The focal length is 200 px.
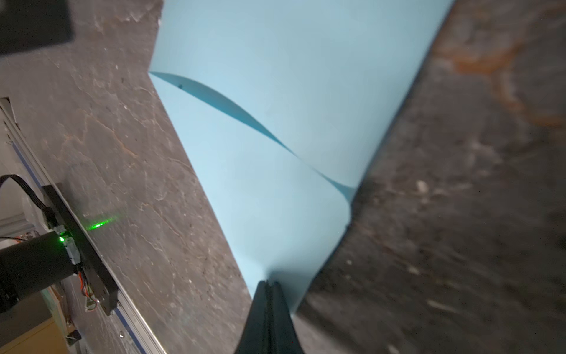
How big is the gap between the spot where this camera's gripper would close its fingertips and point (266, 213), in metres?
0.037

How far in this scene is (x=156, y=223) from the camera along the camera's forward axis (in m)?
0.146

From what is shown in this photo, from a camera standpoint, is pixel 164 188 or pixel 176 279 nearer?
pixel 164 188

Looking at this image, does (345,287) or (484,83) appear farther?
(345,287)

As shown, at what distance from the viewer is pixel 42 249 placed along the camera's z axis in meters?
0.244

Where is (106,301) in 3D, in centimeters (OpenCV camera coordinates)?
(-21.1, 15.0, 25.5)

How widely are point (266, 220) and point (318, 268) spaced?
0.027 metres

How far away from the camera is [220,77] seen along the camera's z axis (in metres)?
0.075

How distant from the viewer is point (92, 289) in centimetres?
27.2

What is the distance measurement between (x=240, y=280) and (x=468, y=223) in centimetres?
9.9

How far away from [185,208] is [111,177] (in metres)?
0.100

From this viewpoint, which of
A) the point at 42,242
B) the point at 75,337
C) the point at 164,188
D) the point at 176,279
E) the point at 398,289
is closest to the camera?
the point at 398,289

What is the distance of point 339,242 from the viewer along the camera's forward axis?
0.238 ft

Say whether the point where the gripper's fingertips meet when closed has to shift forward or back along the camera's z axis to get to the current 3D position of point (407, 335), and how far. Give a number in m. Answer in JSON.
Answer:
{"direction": "back", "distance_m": 0.027}

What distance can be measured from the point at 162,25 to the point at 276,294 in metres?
0.122

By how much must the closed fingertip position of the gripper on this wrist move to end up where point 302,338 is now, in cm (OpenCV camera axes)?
(1.6, 2.1, 0.0)

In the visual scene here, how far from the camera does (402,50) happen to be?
0.162 feet

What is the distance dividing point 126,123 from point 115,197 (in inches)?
3.04

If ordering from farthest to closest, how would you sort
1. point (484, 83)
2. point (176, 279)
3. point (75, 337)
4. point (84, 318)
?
point (75, 337) → point (84, 318) → point (176, 279) → point (484, 83)

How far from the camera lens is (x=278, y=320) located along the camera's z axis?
0.222 ft

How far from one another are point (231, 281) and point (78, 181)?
0.231 meters

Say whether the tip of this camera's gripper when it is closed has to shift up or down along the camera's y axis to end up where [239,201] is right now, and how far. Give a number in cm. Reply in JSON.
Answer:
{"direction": "up", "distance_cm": 4.0}

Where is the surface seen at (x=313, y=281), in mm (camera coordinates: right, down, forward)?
(18, 41, 83)

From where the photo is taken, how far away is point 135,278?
20.2 cm

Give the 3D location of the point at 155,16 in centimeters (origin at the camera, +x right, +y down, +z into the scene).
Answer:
(-5.4, -7.1, 9.3)

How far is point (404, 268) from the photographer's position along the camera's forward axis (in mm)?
63

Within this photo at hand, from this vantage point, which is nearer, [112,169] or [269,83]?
[269,83]
